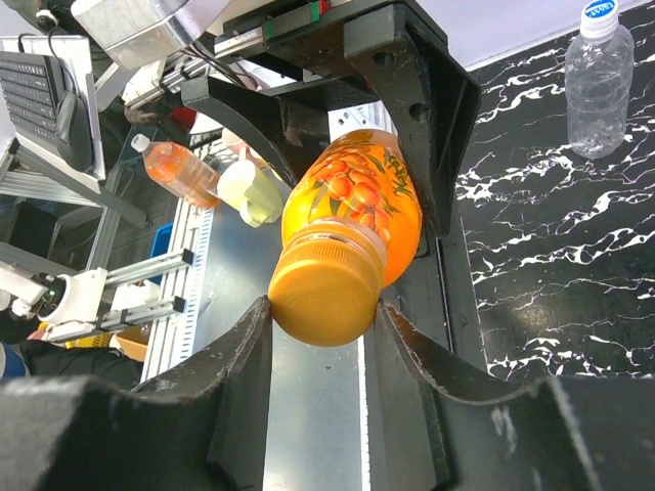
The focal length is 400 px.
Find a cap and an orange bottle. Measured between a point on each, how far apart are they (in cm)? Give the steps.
Cap: pixel (599, 25), depth ≈ 38.5 cm
Orange bottle: pixel (174, 168), depth ≈ 78.5 cm
Gap across the image ≈ 57.1 cm
Depth gap = 78.5 - 38.5 = 40.0 cm
Distance = √(gap across the image² + depth gap²) = √(57.1² + 40.0²) = 69.7 cm
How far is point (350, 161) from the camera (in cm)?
17.2
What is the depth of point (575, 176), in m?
0.539
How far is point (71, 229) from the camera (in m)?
2.585
